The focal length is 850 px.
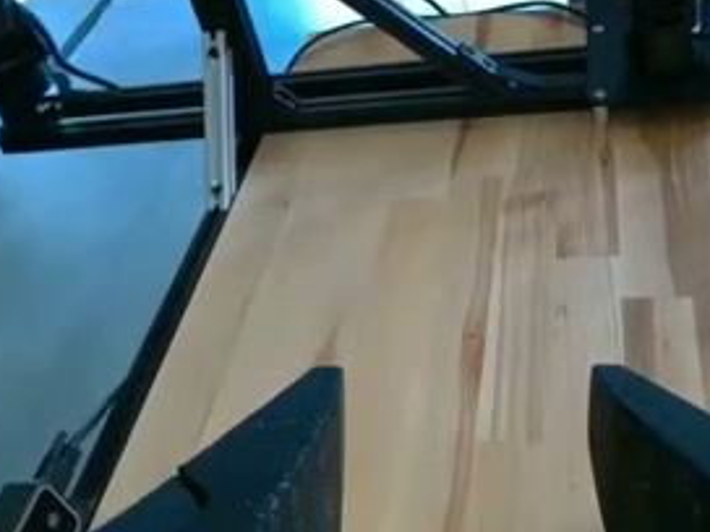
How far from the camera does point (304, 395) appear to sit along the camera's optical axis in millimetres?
92

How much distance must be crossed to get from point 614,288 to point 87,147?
0.554 meters

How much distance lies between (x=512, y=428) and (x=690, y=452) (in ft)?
1.425

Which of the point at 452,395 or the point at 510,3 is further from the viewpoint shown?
the point at 510,3

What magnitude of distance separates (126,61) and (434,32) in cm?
248.3

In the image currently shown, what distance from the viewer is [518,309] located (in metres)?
0.568

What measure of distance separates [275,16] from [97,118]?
20.8 cm

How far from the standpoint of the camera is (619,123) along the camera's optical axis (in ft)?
2.263

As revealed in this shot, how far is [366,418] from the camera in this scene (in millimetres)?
531

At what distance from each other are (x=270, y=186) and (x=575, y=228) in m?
0.267

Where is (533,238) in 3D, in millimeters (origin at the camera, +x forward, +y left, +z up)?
(614, -131, 20)

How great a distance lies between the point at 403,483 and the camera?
0.490 meters

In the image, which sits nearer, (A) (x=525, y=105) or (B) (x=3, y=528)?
(B) (x=3, y=528)

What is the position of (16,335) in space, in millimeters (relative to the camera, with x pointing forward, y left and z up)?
(2035, 794, -162)

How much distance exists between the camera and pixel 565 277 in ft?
1.898

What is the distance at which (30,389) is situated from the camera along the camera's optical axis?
74.40 inches

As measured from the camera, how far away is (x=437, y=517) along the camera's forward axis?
1.542 feet

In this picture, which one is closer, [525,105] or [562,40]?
[525,105]

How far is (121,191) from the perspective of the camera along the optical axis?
94.09 inches

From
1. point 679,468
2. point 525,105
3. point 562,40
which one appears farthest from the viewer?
point 562,40

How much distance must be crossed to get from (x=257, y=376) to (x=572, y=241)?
0.794 feet

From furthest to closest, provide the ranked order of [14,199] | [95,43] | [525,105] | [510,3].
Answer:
[95,43]
[14,199]
[510,3]
[525,105]

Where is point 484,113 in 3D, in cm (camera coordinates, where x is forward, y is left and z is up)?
(74.0, -11.4, 13.4)
